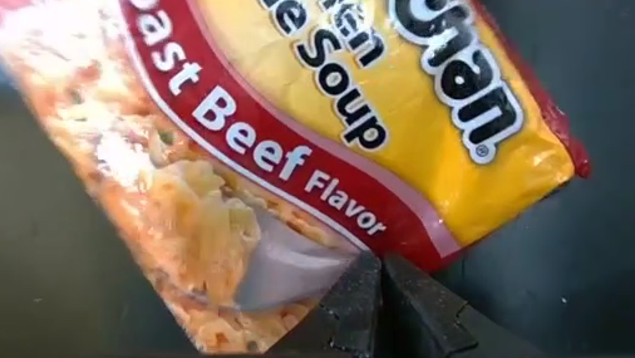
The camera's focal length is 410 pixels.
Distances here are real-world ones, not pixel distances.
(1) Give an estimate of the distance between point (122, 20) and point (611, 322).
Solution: 14.3 cm
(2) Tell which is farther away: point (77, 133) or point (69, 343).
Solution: point (69, 343)
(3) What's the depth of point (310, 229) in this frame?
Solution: 9.9 cm
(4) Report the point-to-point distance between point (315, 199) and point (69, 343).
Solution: 10.2 cm
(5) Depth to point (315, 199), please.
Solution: 9.8 cm
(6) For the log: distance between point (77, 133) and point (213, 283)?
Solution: 5.0 cm
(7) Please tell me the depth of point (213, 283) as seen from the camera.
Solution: 9.9 cm
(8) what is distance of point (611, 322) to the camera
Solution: 10.0 cm
